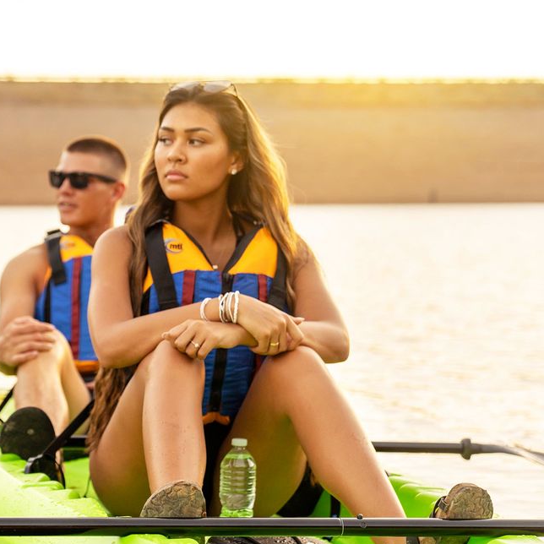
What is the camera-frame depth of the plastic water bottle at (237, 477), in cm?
736.7
